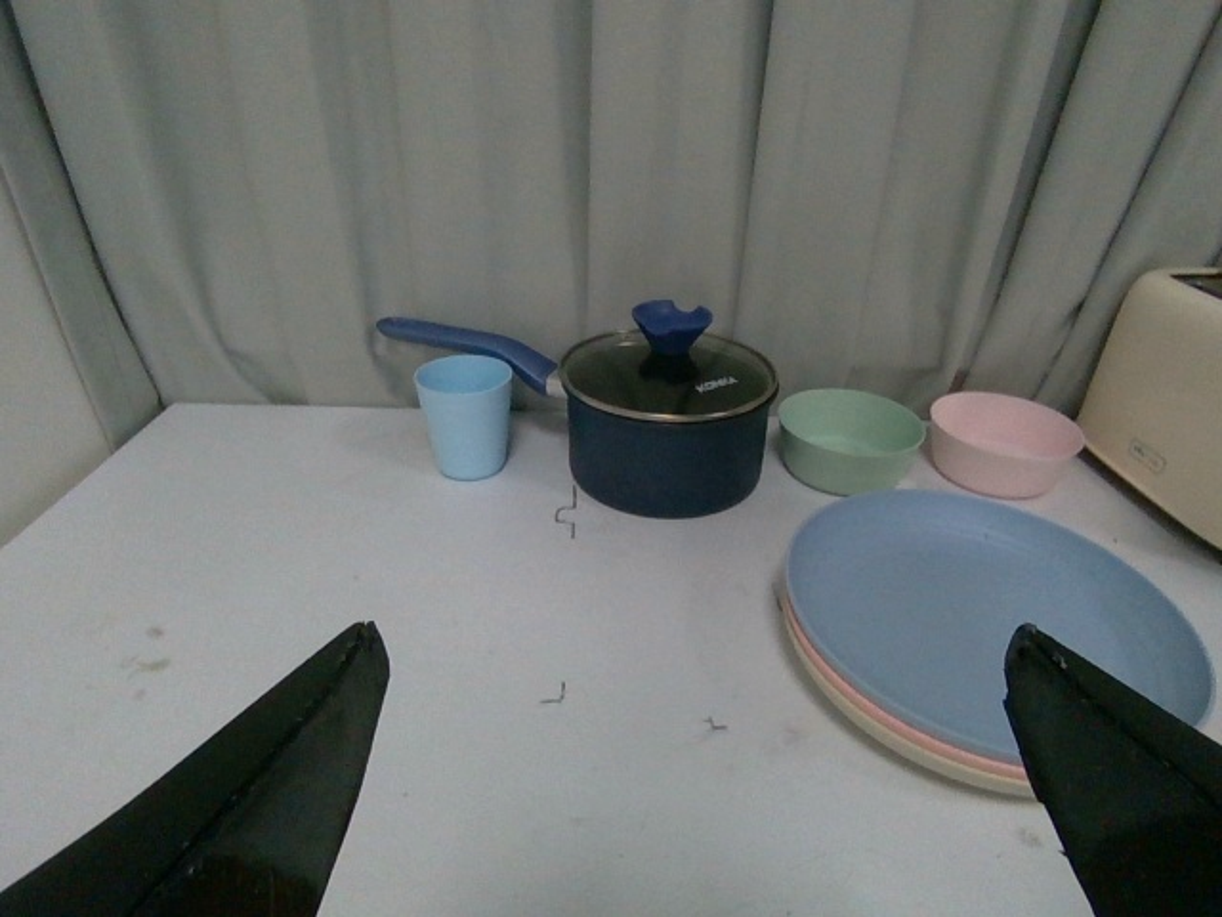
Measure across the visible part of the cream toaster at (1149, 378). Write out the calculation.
Physical size: about 18.1 cm
Edges: (1149, 272), (1149, 499)
Apparent size = 499 - 272 = 227 px
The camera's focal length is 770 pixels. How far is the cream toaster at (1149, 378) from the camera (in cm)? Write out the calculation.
Depth = focal length * physical size / apparent size = 770 * 18.1 / 227 = 61.4 cm
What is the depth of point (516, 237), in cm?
61.2
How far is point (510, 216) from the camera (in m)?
0.60
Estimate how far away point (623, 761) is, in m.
0.39
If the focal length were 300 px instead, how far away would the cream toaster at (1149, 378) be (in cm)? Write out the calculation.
Depth = focal length * physical size / apparent size = 300 * 18.1 / 227 = 23.9 cm
